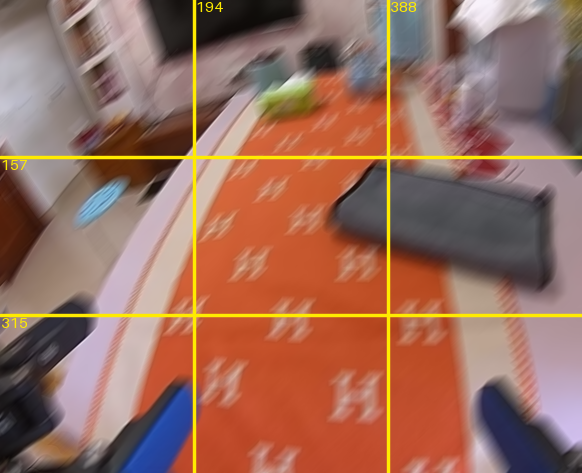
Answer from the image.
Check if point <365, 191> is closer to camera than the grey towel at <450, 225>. No
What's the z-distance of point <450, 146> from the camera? Around 0.573 m
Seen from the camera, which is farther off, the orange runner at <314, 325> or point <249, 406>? The orange runner at <314, 325>
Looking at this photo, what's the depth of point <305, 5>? Around 1.890 m
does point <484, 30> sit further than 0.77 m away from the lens No
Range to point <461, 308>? Around 0.329 m
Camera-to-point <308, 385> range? Around 0.315 m
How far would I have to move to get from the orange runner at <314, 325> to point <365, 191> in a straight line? Around 0.228 m
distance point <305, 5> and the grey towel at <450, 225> Around 2.175 m
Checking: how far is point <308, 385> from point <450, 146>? Around 0.508 m
